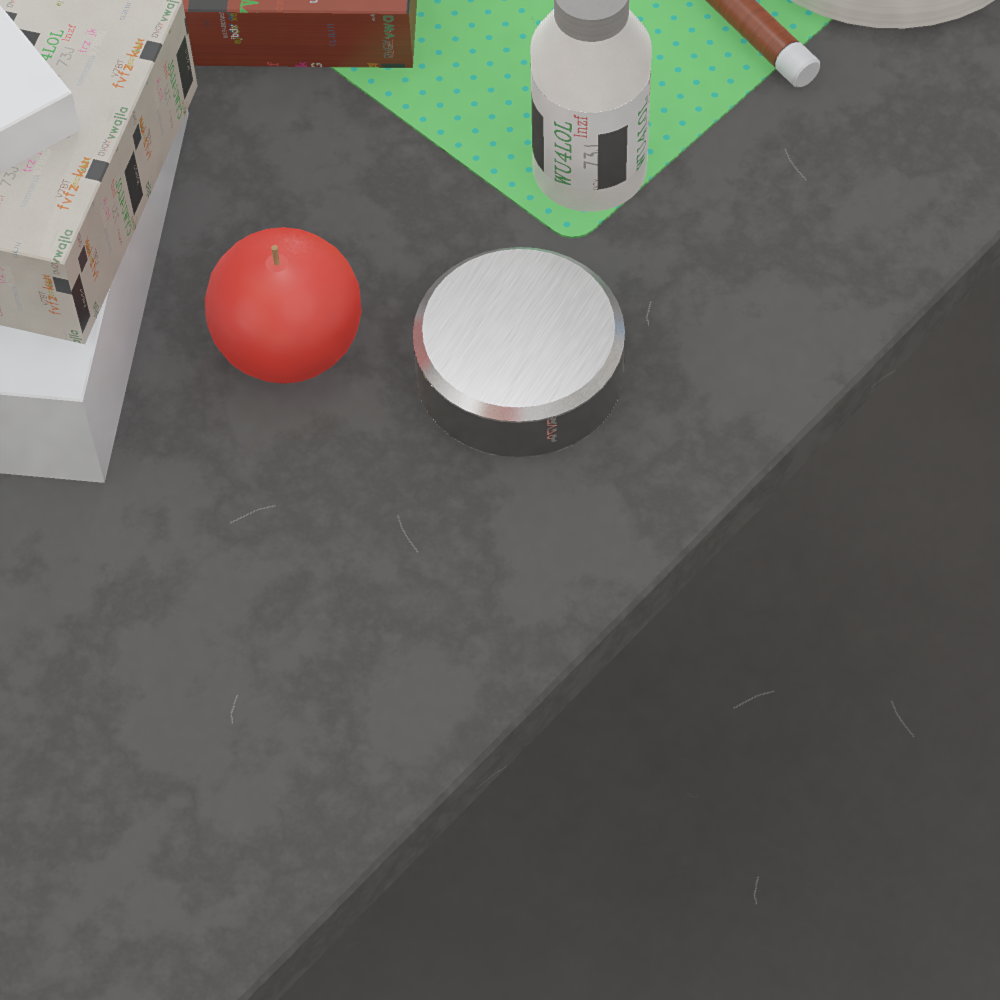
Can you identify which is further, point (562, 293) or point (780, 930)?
point (780, 930)

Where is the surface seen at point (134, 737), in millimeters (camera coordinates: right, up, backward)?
(-139, -90, -1052)

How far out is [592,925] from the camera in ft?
5.898

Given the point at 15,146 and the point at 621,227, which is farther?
the point at 621,227

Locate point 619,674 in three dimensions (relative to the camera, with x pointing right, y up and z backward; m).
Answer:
(0.082, -0.119, -1.893)

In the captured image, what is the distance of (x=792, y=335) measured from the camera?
1.142 m

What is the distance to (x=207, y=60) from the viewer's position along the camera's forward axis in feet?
3.996

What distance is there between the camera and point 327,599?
108.1 centimetres

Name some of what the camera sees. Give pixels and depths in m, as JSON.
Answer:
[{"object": "bottle", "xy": [590, 104], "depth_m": 1.115}]

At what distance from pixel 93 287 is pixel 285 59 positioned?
0.645 feet

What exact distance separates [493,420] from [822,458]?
923mm

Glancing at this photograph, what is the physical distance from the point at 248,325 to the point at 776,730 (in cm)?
85.7

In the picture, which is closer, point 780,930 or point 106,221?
point 106,221

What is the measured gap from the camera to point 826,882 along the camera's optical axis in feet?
5.938

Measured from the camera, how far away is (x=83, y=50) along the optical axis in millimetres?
1081

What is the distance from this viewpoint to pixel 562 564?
1087mm

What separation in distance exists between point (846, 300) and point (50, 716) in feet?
1.210

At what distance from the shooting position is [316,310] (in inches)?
43.02
